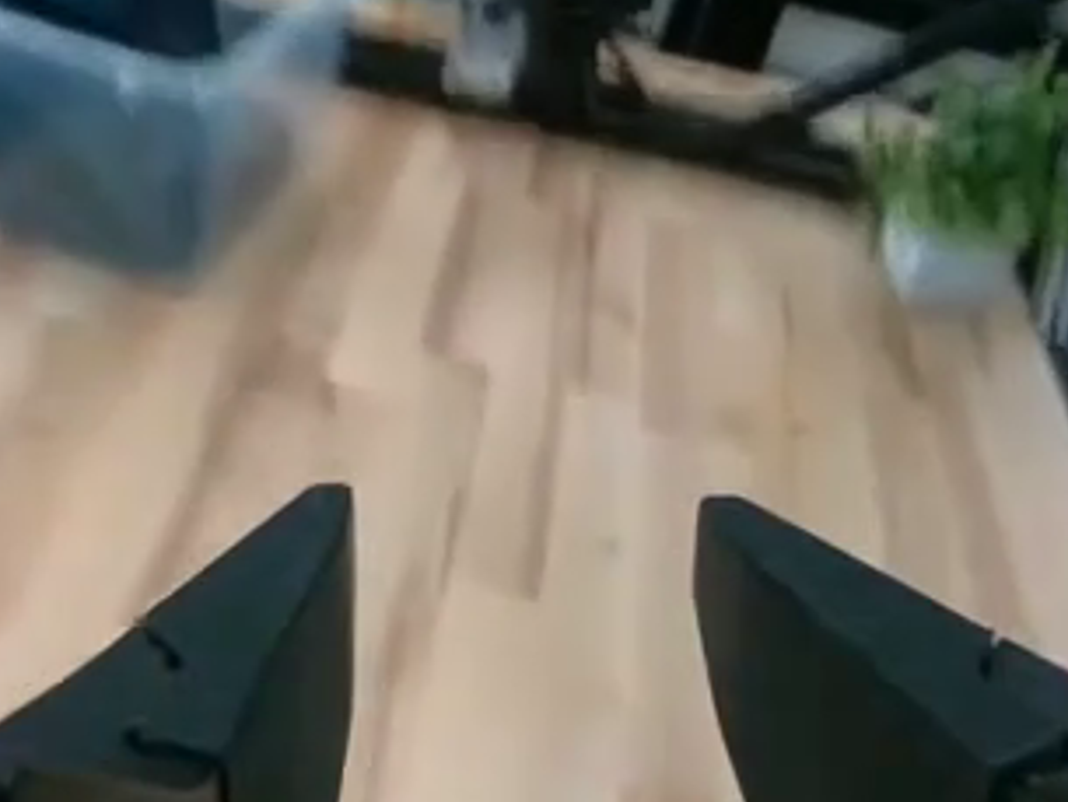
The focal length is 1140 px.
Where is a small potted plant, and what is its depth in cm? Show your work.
Pixel: (982, 190)
Edges: (953, 86), (1016, 257)
Size in pixels = sqrt((1016 - 953)^2 + (257 - 86)^2) = 182 px
Real size: about 11.2 cm
Distance = focal length * real size / size in pixels = 1140 * 11.2 / 182 = 70.2 cm
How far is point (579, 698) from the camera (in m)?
0.471
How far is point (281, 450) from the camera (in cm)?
55.3
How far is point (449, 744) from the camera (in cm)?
45.1
